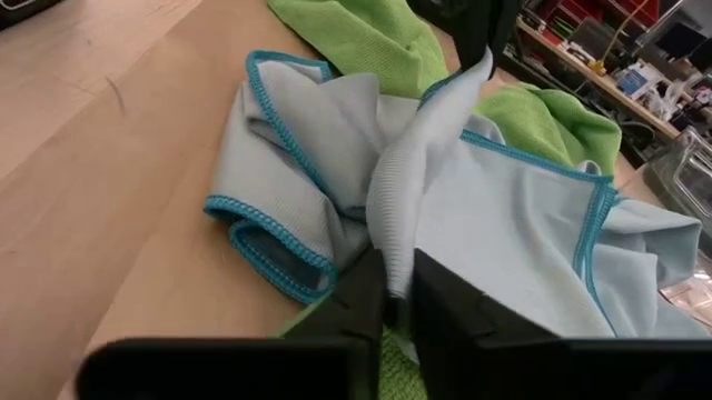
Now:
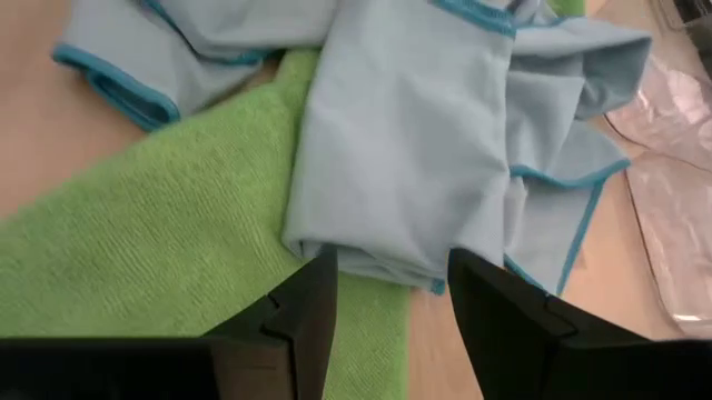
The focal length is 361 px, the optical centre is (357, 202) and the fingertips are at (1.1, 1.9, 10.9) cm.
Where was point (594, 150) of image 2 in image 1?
[679, 328]
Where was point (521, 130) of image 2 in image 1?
[615, 303]
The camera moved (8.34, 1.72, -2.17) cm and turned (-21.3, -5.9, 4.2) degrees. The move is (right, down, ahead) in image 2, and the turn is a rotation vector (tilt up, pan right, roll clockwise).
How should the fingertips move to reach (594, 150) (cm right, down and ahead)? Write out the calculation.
Same point in image 1: (679, 328)
Lens distortion: small
With the camera's turn undone = (679, 328) rotated by (21.3, 5.9, -4.2) degrees = (738, 168)
Disparity in x = 738 - 594 = 144 px
Pixels from centre = 738 - 357 = 381 px
Depth = (focal length * move right - pixels from centre * move ahead) / disparity = (361 * 8.34 - 381 * (-2.17)) / 144 = (3010.74 - (-826.77)) / 144 = 3837.51 / 144 = 26.6 cm
Right of the camera ~ 17.6 cm
Down from the camera ~ -3.9 cm
Offset = (right, down, depth) - fingertips = (17.6, -3.9, 26.6) - (1.1, 1.9, 10.9) = (16.5, -5.8, 15.7) cm
Would the fingertips close on that exact spot? no
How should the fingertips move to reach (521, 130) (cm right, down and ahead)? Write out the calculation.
Same point in image 1: (615, 303)
Lens distortion: small
With the camera's turn undone = (615, 303) rotated by (21.3, 5.9, -4.2) degrees = (671, 147)
Disparity in x = 671 - 521 = 150 px
Pixels from centre = 671 - 357 = 314 px
Depth = (focal length * move right - pixels from centre * move ahead) / disparity = (361 * 8.34 - 314 * (-2.17)) / 150 = (3010.74 - (-681.38)) / 150 = 3692.12 / 150 = 24.6 cm
Right of the camera = (x - centre x) * depth / focal length = (521 - 357) * 24.6 / 361 = 11.2 cm
Down from the camera = (y - centre y) * depth / focal length = (130 - 202) * 24.6 / 361 = -4.9 cm
Offset = (right, down, depth) - fingertips = (11.2, -4.9, 24.6) - (1.1, 1.9, 10.9) = (10.1, -6.8, 13.7) cm
Would the fingertips close on that exact spot? no
